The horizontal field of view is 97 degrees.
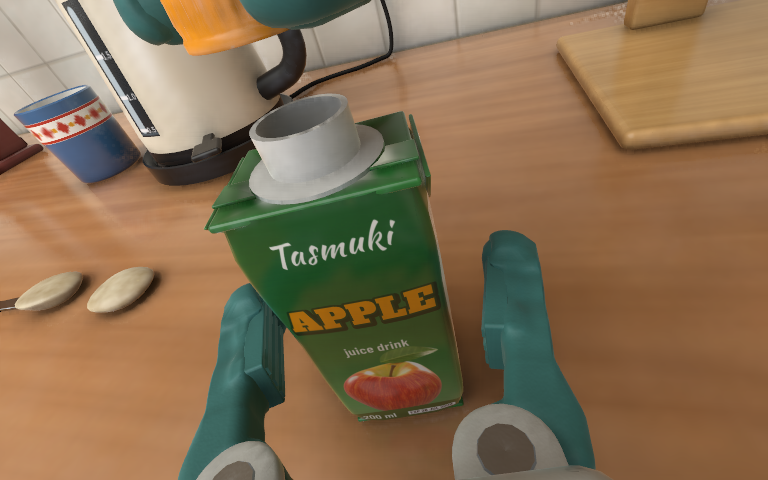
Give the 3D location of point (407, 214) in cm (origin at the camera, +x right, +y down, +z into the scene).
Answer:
(0.5, -0.5, 6.9)

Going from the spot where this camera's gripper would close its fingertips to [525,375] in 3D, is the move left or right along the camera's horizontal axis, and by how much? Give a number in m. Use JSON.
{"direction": "right", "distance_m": 0.031}

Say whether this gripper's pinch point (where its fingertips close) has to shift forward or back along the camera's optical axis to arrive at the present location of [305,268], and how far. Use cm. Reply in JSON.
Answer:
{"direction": "back", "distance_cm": 4.6}

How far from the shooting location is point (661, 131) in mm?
211

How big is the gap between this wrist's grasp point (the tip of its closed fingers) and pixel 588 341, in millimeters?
92

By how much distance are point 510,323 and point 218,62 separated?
347 mm

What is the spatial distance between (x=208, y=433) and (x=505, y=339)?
0.231 ft

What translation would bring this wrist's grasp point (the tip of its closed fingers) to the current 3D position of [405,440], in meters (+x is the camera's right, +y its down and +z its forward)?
(0.010, 0.062, 0.008)

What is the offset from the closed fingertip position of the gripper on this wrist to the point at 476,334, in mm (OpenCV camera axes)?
(44, 28, 32)

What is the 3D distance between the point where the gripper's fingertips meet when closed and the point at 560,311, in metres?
0.089

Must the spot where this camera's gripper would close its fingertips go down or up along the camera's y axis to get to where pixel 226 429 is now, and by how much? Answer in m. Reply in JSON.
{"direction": "down", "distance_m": 0.027}

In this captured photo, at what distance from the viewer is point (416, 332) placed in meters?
0.095

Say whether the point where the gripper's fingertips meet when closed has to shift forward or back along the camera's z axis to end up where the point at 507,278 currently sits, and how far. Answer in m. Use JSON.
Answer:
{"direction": "back", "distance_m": 0.028}

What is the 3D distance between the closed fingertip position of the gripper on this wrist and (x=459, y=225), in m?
0.103

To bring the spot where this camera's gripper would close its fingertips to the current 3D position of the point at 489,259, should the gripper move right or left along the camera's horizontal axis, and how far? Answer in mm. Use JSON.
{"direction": "right", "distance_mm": 34}

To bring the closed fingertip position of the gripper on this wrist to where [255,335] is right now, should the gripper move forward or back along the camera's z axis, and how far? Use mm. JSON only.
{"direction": "back", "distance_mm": 22}

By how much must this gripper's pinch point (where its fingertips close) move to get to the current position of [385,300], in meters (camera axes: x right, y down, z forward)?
(0.002, 0.000, -0.038)

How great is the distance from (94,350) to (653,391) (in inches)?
11.22

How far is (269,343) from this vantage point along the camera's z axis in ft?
0.327

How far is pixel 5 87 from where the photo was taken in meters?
0.711
